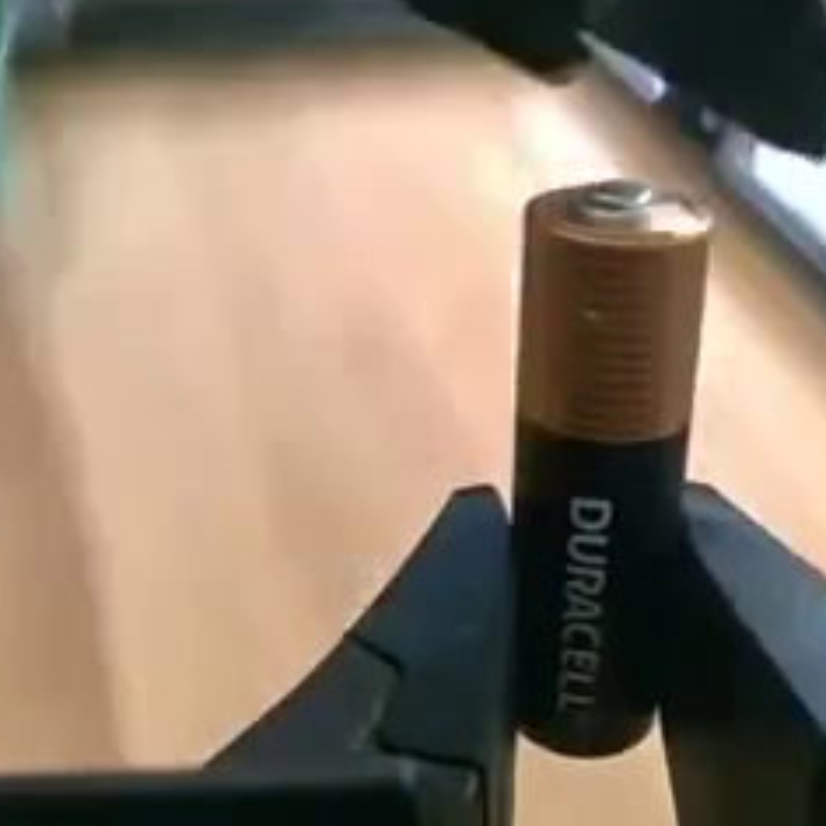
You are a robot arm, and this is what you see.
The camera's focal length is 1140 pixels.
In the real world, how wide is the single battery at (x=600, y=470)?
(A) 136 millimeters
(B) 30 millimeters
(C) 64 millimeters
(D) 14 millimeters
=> (D) 14 millimeters
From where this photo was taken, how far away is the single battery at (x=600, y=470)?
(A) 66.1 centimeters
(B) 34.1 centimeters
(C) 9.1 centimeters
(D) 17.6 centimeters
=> (C) 9.1 centimeters
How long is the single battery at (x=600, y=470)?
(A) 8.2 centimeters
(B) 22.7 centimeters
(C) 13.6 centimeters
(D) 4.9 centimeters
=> (D) 4.9 centimeters
